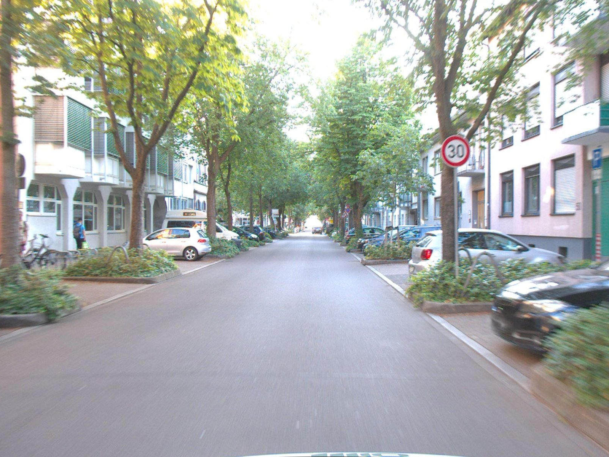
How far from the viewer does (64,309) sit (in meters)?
10.8

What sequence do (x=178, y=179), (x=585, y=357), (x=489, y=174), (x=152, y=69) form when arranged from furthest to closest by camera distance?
1. (x=178, y=179)
2. (x=489, y=174)
3. (x=152, y=69)
4. (x=585, y=357)

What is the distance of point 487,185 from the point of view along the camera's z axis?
101 ft

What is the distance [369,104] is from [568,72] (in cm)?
2182

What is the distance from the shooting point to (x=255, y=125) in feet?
104

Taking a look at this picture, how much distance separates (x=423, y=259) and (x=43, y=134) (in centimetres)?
1685

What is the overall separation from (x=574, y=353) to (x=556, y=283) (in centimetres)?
169

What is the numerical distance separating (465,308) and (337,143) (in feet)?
92.8

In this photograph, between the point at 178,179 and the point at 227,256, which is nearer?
the point at 227,256

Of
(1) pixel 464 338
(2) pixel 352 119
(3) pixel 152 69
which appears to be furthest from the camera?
(2) pixel 352 119

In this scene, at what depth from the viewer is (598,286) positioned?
6.38 metres

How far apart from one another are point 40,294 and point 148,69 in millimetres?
5199

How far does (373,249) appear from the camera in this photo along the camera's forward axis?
85.0 feet

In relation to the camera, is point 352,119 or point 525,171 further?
point 352,119

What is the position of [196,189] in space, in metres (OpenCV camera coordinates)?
(-9.97, -3.42, 56.97)

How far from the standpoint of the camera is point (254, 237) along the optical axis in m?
49.6

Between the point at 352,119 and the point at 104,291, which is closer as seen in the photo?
the point at 104,291

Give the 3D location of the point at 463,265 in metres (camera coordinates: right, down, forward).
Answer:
(3.30, 0.73, 12.67)

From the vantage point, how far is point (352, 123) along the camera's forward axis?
37597 mm

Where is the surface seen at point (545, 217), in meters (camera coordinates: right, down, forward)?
(9.15, -0.39, 23.01)

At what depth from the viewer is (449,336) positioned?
29.2 ft

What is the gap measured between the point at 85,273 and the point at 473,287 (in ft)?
36.0

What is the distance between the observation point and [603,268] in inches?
313
